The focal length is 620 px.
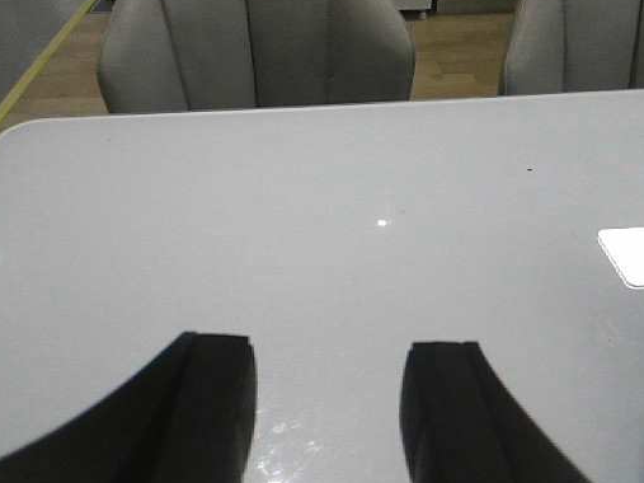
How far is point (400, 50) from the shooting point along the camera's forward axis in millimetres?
968

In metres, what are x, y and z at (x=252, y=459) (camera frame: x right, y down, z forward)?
(-0.047, 0.146, 0.421)

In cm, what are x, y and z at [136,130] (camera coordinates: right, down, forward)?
(-23.6, -14.2, 80.2)

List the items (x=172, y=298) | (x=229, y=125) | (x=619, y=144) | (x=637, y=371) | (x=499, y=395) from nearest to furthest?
(x=499, y=395) → (x=637, y=371) → (x=172, y=298) → (x=619, y=144) → (x=229, y=125)

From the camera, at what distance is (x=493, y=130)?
2.520 ft

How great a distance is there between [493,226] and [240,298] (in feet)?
0.848

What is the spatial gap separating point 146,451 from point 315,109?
2.545 feet

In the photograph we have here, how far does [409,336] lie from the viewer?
0.503m

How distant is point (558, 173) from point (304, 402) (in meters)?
0.407

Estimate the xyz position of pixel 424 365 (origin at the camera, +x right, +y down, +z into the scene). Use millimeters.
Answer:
(18, 21, 107)

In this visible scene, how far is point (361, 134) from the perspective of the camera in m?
0.773

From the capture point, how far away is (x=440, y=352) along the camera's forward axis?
0.367 ft

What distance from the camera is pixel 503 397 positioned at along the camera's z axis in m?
0.098

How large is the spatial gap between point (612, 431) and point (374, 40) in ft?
2.362

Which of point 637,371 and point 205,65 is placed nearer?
point 637,371

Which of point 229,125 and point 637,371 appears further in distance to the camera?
point 229,125

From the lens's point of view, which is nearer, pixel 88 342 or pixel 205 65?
pixel 88 342

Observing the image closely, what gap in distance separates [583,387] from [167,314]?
0.337 meters

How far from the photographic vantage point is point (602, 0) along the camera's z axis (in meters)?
0.939

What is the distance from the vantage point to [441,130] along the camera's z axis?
0.773 metres

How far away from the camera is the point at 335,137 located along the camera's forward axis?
0.770 metres

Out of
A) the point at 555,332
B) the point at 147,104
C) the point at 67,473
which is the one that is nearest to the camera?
the point at 67,473

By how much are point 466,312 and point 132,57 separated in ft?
2.239
